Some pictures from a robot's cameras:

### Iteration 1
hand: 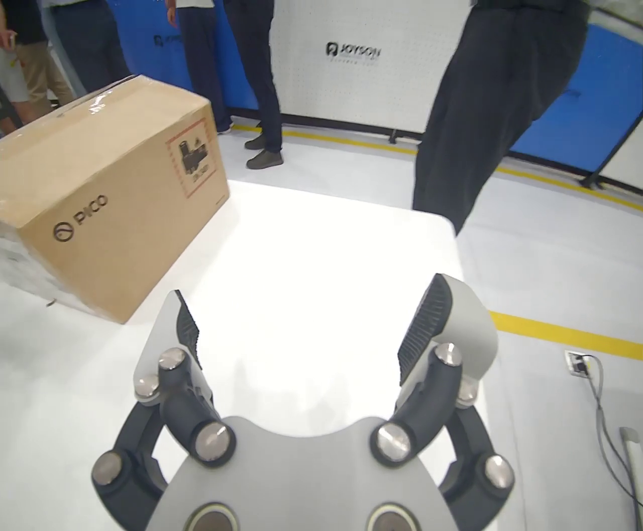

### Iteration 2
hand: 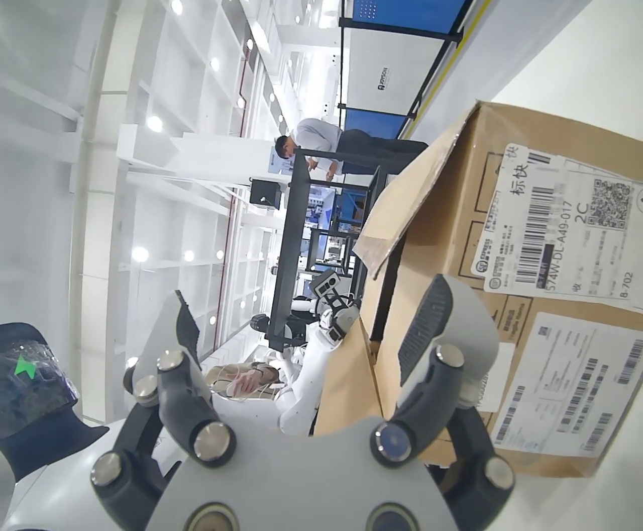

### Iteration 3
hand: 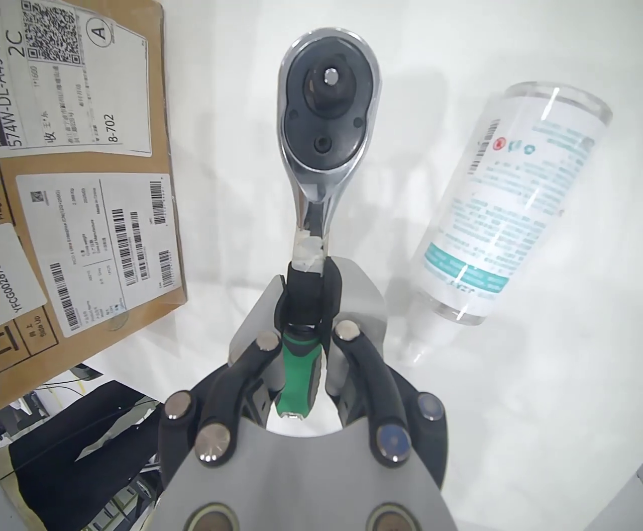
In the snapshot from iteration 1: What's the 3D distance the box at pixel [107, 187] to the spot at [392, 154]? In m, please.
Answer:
2.14
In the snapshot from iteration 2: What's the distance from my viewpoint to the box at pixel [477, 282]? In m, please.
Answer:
0.15
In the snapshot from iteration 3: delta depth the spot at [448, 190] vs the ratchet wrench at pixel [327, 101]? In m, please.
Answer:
0.05
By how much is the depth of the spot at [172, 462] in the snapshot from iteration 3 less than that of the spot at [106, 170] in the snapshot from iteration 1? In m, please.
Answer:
0.18
